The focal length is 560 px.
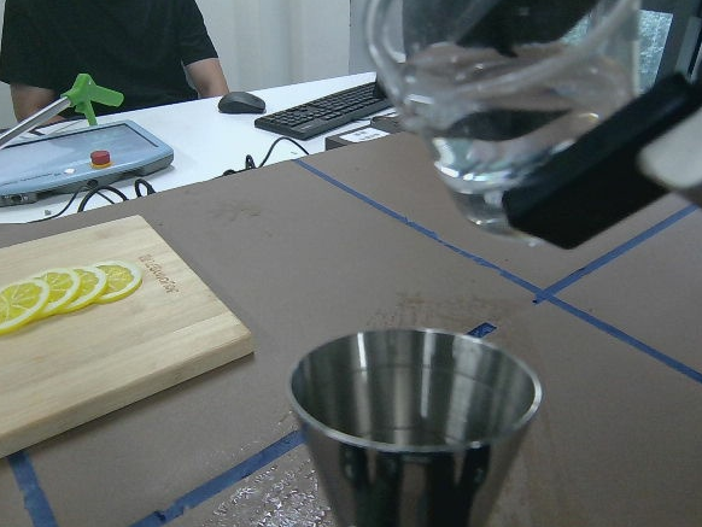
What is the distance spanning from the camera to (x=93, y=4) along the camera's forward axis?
4.445ft

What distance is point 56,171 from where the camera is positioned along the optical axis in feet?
2.909

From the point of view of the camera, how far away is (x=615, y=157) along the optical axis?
0.102 meters

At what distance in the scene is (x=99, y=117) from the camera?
121.8cm

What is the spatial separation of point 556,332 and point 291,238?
267 mm

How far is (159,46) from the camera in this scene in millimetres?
1443

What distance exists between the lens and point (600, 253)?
552 millimetres

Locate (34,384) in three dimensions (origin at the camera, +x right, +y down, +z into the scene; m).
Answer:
(-0.202, 0.077, 0.359)

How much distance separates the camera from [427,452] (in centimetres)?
8.8

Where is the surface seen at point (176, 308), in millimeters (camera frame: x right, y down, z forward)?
(-134, 34, 433)

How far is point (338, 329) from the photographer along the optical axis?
1.445ft

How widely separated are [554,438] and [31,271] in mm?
425

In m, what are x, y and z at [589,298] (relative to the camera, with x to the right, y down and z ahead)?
(0.207, 0.030, 0.485)

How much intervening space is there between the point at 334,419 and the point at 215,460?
232 millimetres

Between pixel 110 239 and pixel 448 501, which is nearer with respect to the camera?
pixel 448 501

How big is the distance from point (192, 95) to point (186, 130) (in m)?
0.434

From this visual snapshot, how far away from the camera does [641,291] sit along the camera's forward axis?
0.496m

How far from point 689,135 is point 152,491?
313mm

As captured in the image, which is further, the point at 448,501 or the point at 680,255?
the point at 680,255

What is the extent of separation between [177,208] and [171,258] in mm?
142

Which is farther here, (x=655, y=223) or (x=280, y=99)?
(x=280, y=99)

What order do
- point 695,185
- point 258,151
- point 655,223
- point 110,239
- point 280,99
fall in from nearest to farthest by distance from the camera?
point 695,185
point 110,239
point 655,223
point 258,151
point 280,99

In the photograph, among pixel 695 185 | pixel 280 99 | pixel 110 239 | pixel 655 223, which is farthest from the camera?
pixel 280 99
